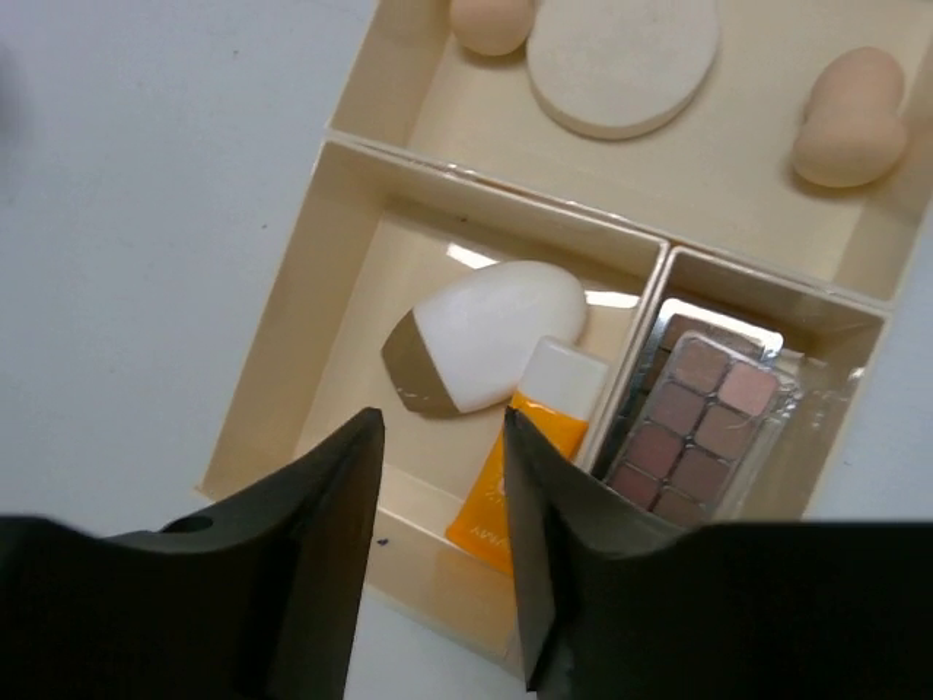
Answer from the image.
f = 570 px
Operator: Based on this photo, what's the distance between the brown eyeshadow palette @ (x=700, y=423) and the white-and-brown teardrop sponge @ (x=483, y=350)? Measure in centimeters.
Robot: 10.0 cm.
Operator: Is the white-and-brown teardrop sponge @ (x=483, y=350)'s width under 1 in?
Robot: No.
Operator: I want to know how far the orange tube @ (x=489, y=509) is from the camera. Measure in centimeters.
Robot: 26.4 cm.
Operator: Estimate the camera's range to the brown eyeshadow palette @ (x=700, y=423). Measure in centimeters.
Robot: 24.4 cm.
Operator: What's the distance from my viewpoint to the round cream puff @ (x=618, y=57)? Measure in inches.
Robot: 10.5 in.
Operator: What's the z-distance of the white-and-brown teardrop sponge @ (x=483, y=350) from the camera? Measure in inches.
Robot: 10.3 in.
